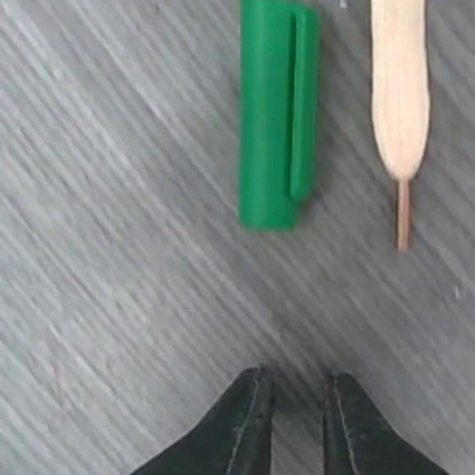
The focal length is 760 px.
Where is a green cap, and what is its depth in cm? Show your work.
Location: (281, 31)
Edges: (242, 111), (317, 112)
Size in pixels = sqrt((317 - 242)^2 + (112 - 111)^2) = 75 px
Physical size ≈ 1.3 cm
Distance = focal length * physical size / size in pixels = 760 * 1.3 / 75 = 13.2 cm
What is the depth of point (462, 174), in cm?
14.4
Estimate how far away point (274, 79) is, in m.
0.132
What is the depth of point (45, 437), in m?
0.154
